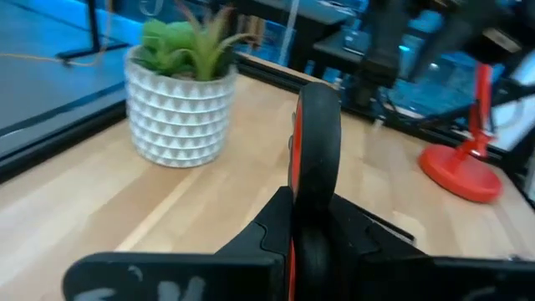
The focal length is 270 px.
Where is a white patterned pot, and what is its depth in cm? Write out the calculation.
Position in the image: (177, 108)
Opposite edges: (126, 101), (228, 122)
Apparent size = sqrt((228 - 126)^2 + (122 - 101)^2) = 104 px
Physical size: about 12.7 cm
Depth = focal length * physical size / apparent size = 270 * 12.7 / 104 = 33.0 cm
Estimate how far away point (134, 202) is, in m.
0.300
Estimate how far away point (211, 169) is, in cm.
37.7
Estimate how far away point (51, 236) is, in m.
0.247
